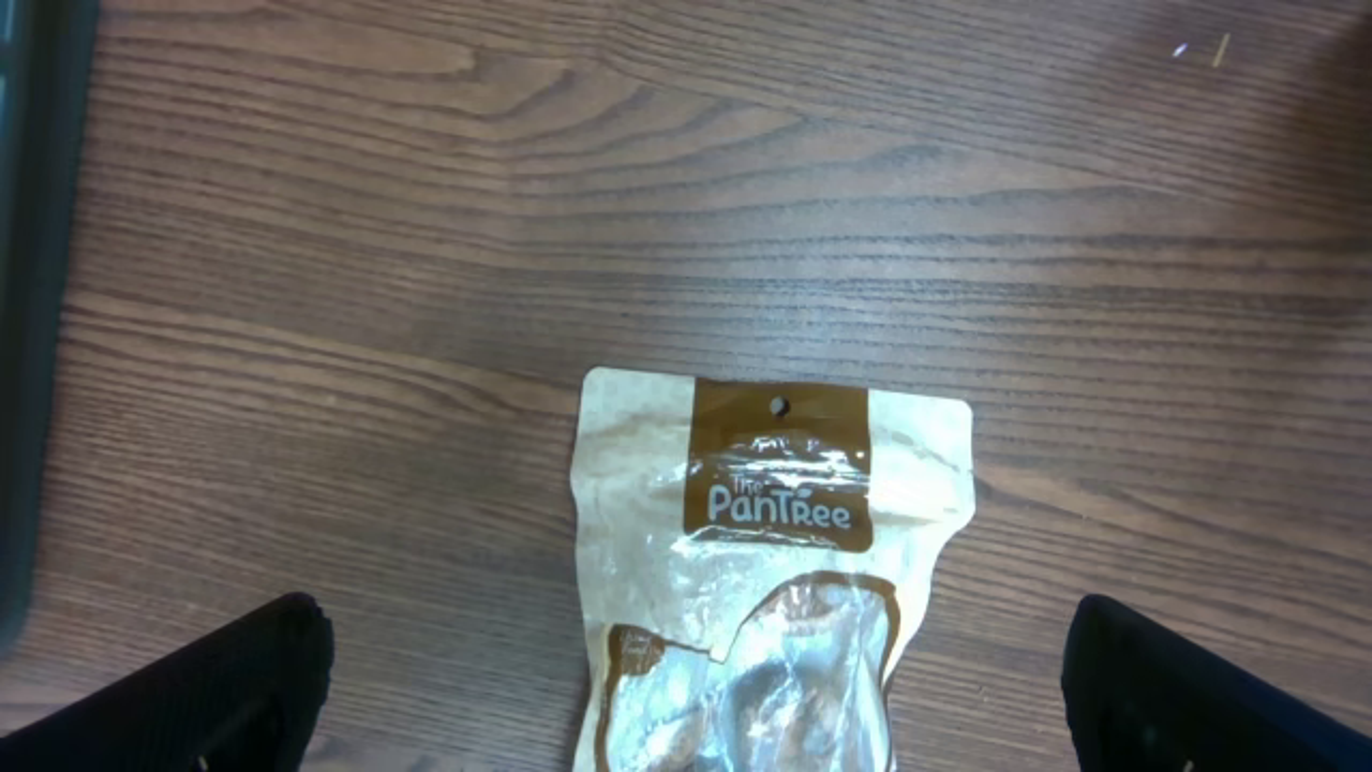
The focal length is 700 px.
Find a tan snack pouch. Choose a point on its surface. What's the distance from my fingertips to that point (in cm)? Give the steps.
Where the fingertips would meet: pixel (682, 634), depth ≈ 9.5 cm
Tan snack pouch: pixel (774, 494), depth ≈ 26.0 cm
Forward = object depth − fingertip depth = 26.0 − 9.5 = 16.5 cm
Right of the fingertips ≈ 3.3 cm
Down from the fingertips ≈ 0.6 cm
Total distance = √(forward² + right² + down²) = √(16.5² + 3.3² + 0.6²) = 16.8 cm
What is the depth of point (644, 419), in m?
0.270
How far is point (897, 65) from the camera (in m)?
0.271
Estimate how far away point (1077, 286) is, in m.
0.278
